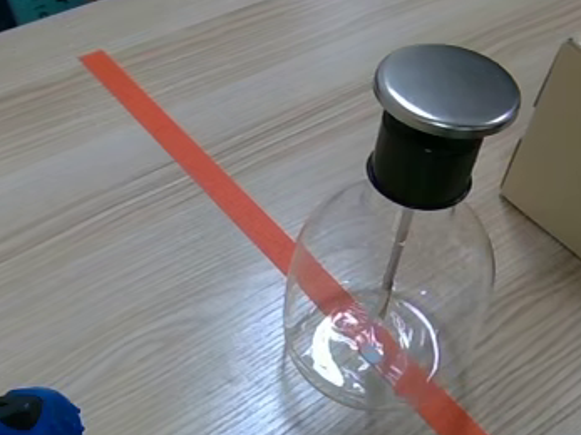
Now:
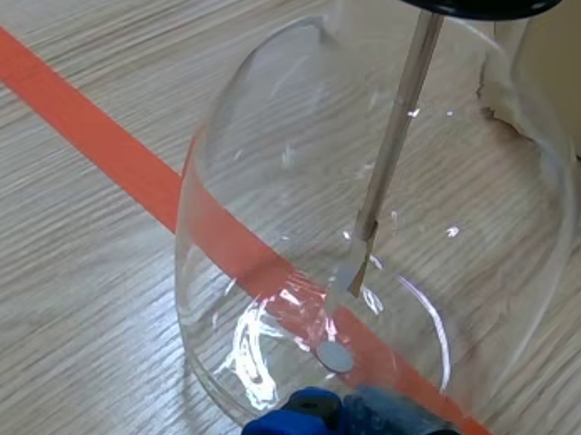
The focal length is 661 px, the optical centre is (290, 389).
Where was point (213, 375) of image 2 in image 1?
[301, 357]
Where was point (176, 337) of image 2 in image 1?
[281, 334]
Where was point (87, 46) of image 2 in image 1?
[238, 146]
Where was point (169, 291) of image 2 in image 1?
[279, 308]
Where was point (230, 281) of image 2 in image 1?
[314, 305]
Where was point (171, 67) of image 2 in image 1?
[289, 163]
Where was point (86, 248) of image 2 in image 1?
[232, 279]
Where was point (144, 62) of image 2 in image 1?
[273, 159]
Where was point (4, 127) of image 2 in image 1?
[186, 200]
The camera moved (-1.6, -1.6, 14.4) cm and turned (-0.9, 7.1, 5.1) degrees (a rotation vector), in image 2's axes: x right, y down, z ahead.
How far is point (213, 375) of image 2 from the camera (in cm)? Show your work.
Same point in image 1: (301, 357)
Lens distortion: small
Corrected for the turn = (301, 357) rotated by (0.9, -7.1, -5.1) degrees = (216, 349)
Disparity in y = 349 - 375 = -26 px
Pixels from centre = 349 - 389 = -40 px
Depth = (focal length * move down - pixels from centre * move ahead) / disparity = (661 * (-1.6) - (-40) * 14.4) / (-26) = (-1057.6 - (-576)) / (-26) = -481.6 / (-26) = 18.5 cm
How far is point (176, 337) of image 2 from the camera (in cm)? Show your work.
Same point in image 1: (281, 334)
Lens distortion: small
Corrected for the turn = (281, 334) rotated by (0.9, -7.1, -5.1) degrees = (193, 328)
Disparity in x = 193 - 176 = 17 px
Pixels from centre = 193 - 290 = -97 px
Depth = (focal length * move right - pixels from centre * move ahead) / disparity = (661 * (-1.6) - (-97) * 14.4) / 17 = (-1057.6 - (-1396.8)) / 17 = 339.2 / 17 = 20.0 cm
